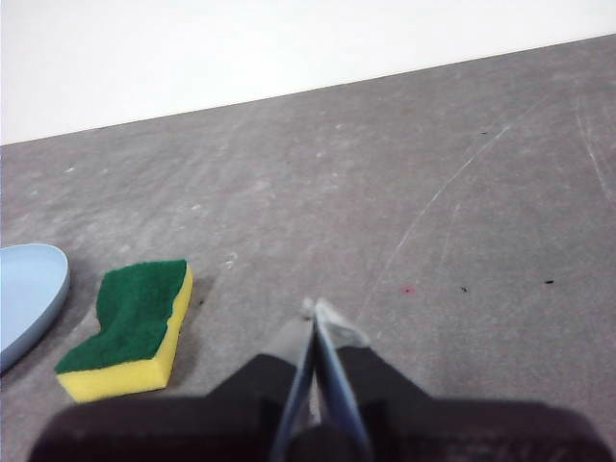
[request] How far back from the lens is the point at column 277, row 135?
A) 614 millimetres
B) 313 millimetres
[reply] A
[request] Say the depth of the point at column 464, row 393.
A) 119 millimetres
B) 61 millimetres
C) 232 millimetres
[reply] C
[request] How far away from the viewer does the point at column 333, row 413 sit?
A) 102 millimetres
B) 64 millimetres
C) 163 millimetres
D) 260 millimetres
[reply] A
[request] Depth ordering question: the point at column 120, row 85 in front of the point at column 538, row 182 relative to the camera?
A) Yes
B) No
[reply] B
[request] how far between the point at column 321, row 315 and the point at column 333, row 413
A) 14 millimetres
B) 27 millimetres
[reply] B
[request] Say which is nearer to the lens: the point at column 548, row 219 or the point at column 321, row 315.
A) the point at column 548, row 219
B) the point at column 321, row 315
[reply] B
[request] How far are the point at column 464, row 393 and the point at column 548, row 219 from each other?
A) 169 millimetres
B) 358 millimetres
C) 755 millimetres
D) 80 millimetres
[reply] A
